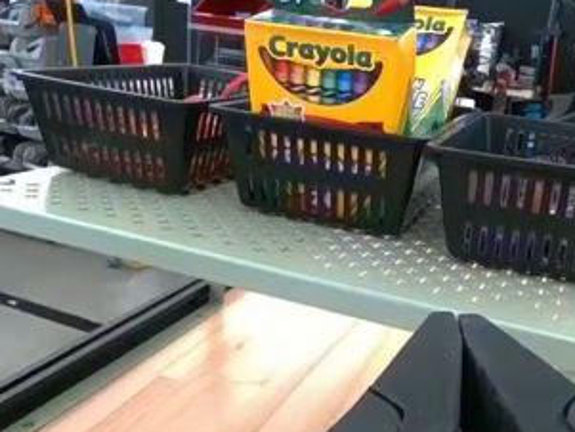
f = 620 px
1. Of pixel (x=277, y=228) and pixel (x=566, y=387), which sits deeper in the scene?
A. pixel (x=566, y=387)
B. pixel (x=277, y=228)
B
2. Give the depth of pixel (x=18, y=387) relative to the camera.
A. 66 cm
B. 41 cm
B
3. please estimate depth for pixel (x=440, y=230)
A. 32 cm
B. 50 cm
A
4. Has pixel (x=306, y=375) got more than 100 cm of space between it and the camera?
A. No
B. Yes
A
